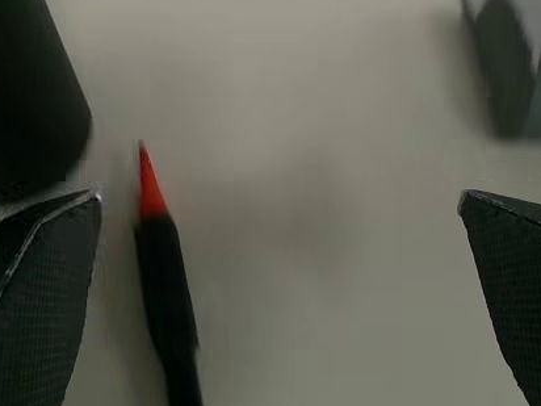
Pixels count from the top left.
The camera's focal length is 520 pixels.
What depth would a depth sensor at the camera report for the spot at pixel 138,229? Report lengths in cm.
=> 16.9
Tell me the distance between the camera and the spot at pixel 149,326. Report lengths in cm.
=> 15.6
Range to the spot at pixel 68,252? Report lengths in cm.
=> 8.4
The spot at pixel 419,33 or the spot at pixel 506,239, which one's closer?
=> spot at pixel 506,239
